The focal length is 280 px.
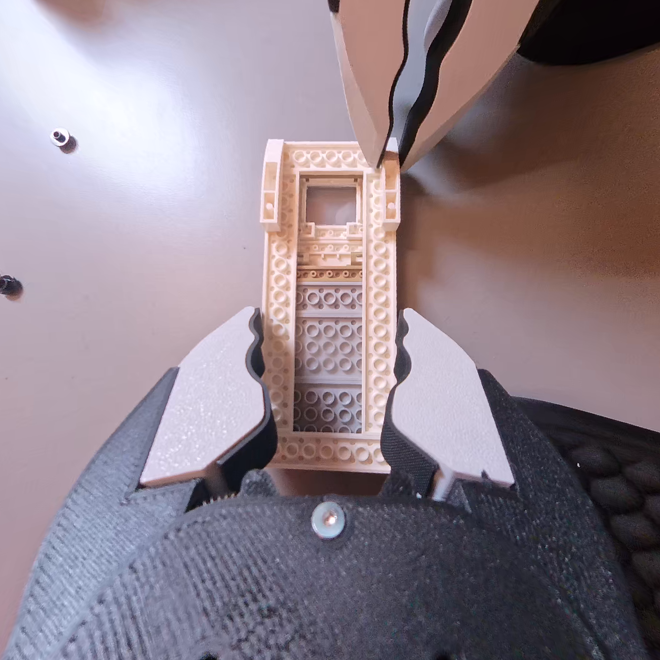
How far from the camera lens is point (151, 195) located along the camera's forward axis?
6.22 inches

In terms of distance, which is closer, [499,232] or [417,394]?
[417,394]

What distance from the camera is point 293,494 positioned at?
14.0cm

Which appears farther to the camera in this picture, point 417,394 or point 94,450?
point 94,450

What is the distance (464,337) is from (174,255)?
6.40 inches

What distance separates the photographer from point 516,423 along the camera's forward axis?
0.238ft

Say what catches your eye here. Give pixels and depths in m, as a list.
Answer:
- long cream brick assembly (330, 321): 0.139 m
- smooth grey-brown tabletop (142, 213): 0.157 m

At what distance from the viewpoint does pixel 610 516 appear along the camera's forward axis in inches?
4.54

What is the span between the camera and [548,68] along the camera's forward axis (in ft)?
0.504

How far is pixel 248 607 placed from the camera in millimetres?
40

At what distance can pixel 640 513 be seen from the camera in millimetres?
114

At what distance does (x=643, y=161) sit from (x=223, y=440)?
238 millimetres

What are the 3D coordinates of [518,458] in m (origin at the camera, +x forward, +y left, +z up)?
(0.064, -0.044, -0.030)

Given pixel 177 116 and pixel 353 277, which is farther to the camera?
pixel 177 116

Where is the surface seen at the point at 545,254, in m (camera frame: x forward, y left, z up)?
(0.145, -0.113, 0.039)

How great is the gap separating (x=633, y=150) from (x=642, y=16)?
0.207ft

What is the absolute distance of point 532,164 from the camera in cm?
15.0

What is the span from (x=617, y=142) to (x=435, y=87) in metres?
0.122
